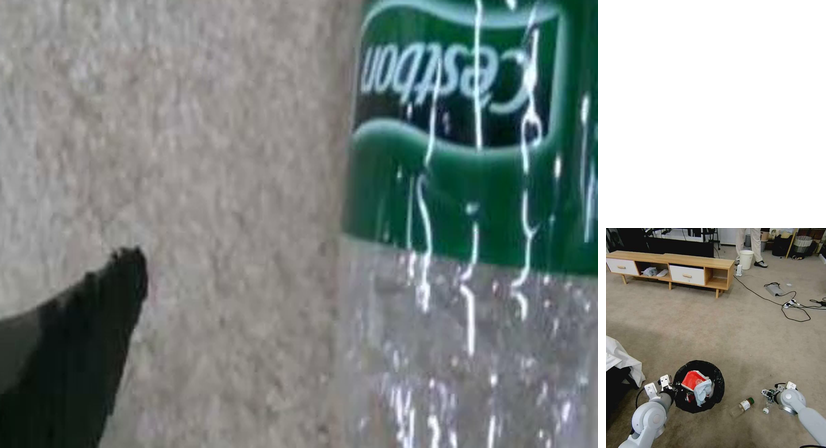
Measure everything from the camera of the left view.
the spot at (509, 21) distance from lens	12 cm
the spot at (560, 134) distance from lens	11 cm
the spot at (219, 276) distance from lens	19 cm
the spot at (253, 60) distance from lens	18 cm
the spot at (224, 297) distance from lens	19 cm
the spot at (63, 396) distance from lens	10 cm
